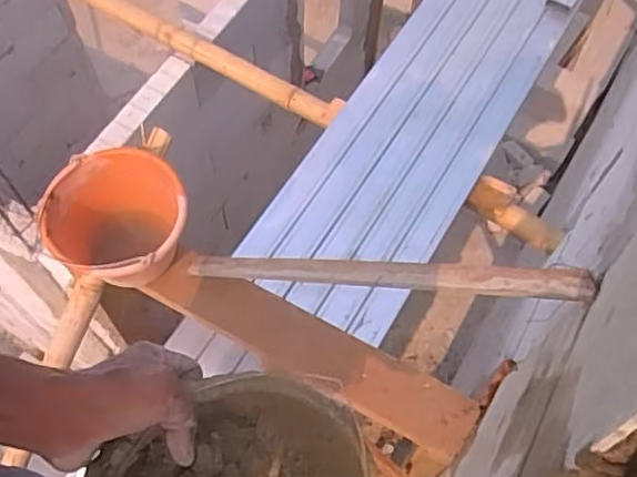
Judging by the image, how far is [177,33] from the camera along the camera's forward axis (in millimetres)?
1856

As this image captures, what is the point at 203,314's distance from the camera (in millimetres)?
1231

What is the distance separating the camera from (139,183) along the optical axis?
1.234 m

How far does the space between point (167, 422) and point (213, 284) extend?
794mm

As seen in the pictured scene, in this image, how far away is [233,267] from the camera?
1167mm

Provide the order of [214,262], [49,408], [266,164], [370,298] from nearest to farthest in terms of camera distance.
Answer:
[49,408]
[214,262]
[370,298]
[266,164]

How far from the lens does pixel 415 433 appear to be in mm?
1137

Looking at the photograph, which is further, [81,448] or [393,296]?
[393,296]

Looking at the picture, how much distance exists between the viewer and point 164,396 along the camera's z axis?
0.464 metres

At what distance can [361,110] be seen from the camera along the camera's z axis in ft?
5.572

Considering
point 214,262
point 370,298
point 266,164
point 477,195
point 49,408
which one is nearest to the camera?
point 49,408

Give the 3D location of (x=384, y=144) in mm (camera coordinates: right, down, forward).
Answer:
(164, -232, 1676)

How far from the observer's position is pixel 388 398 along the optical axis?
45.66 inches

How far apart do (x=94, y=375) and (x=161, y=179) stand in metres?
0.810

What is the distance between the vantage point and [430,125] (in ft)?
5.542

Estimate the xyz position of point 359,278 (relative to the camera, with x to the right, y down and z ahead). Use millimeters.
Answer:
(58, 58, 968)

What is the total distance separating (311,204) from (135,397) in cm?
123.0

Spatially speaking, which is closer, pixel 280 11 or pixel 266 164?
pixel 280 11

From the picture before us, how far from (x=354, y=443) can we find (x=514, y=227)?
115.9 centimetres

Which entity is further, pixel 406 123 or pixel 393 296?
pixel 406 123

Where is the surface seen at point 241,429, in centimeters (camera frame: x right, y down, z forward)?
(-7.3, 18.2, 64.1)

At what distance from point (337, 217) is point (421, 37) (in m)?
0.568

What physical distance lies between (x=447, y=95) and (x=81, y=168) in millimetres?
953
